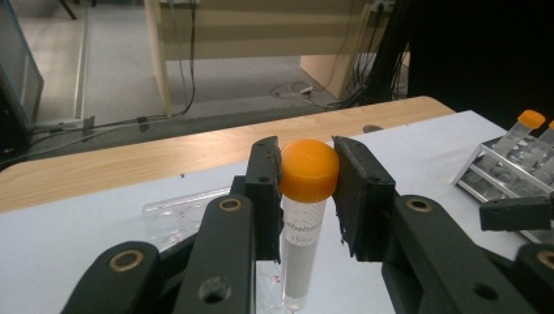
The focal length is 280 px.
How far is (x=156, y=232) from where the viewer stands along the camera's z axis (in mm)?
281

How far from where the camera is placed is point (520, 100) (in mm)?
1003

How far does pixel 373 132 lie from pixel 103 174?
1.327 feet

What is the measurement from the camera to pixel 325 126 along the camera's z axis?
0.51m

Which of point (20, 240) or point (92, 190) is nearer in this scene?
point (20, 240)

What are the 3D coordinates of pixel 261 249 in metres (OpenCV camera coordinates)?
(-0.004, 0.025, 0.078)

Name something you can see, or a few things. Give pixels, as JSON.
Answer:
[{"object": "clear tube", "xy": [301, 251]}]

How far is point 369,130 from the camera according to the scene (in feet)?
1.71

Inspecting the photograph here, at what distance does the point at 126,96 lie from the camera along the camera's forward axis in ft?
5.67

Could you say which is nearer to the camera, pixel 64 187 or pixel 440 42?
pixel 64 187

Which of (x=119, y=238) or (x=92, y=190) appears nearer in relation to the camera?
(x=119, y=238)

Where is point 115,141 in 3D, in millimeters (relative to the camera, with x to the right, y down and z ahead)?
(-788, -74, 1382)

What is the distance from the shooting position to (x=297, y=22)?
1.51 m

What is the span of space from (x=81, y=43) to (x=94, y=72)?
0.56m

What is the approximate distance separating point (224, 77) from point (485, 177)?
6.314ft

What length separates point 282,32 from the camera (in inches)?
59.89

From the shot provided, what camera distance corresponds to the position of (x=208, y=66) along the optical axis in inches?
86.09

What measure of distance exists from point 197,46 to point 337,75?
0.94 metres
